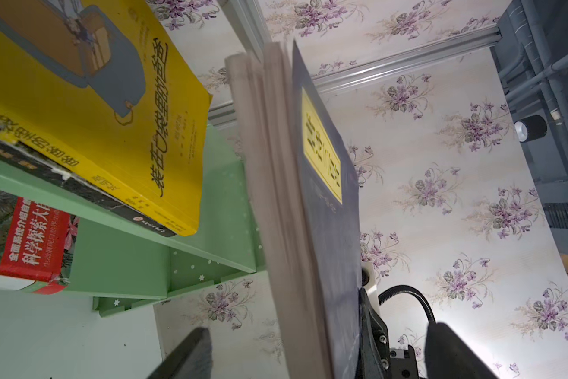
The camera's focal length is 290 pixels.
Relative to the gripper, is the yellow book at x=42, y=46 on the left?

Yes

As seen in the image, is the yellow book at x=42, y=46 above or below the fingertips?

Above

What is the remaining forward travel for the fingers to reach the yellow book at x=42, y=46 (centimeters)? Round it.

Roughly 9 cm

